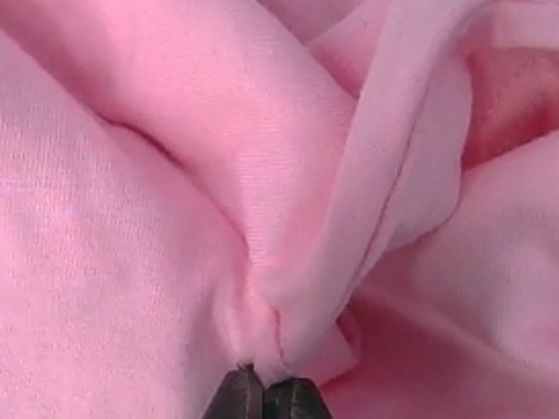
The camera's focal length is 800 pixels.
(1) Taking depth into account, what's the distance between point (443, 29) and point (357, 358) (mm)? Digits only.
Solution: 63
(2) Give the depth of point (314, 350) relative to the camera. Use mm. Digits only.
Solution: 141
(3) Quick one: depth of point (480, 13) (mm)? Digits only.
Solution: 126
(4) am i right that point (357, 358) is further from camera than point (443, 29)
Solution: yes
